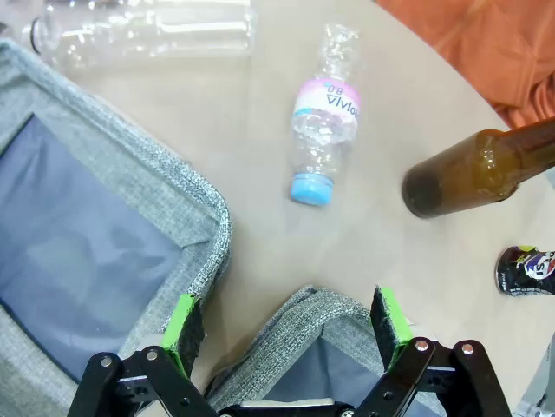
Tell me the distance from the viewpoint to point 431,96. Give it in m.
0.312m or so.
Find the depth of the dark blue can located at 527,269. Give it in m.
0.255m.
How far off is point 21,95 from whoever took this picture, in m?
0.218m.
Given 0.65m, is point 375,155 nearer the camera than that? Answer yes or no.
Yes
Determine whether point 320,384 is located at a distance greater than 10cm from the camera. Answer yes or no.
Yes
